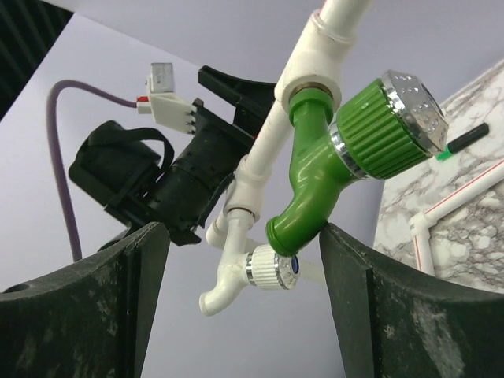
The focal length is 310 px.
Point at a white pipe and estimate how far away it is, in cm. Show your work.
Pixel: (231, 273)
Edges: (216, 313), (250, 214)
Size in the image = sqrt((250 - 216)^2 + (313 - 214)^2) = 105 px
Physical size ≈ 9.3 cm
Depth = focal length * physical size / size in the image = 310 * 9.3 / 105 = 27.5 cm
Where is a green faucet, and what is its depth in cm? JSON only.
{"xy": [390, 127], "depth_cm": 10.7}
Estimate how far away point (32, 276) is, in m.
0.603
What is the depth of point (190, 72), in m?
0.845
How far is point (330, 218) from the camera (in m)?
0.802
